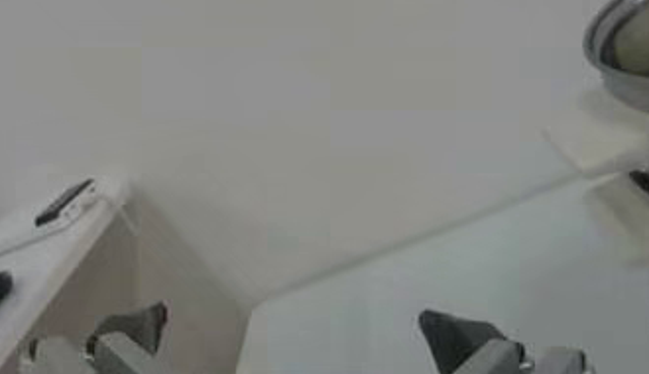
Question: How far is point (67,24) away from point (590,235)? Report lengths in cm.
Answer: roughly 56.6 cm

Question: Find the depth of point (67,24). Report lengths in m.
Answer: roughly 0.671 m

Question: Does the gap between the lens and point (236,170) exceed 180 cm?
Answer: no

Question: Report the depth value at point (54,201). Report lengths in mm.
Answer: roughly 689 mm

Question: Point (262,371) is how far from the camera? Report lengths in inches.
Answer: roughly 26.0 in

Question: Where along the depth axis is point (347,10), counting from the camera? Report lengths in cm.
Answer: roughly 65.0 cm

